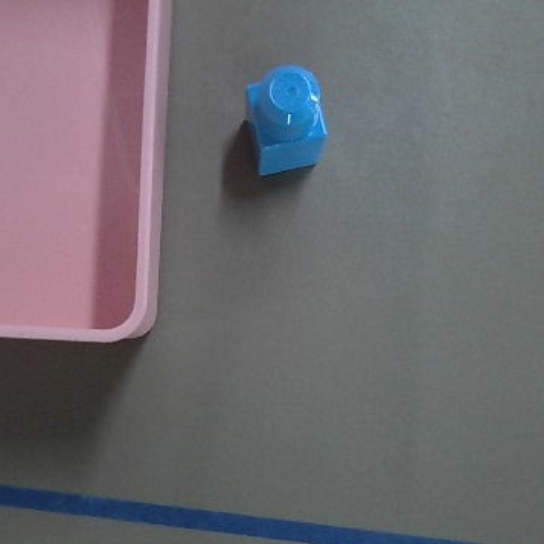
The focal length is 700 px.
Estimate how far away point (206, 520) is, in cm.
33.9
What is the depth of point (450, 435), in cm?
34.3
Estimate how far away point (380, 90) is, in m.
0.36
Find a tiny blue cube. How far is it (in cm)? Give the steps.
Position in the image: (284, 112)
Opposite edges: (248, 126), (321, 110)
Size in the image = √((321 − 248)² + (126 − 110)²) = 75 px
True size ≈ 3.5 cm
Depth = focal length × true size ÷ size in the image = 700 × 3.5 ÷ 75 = 32.7 cm
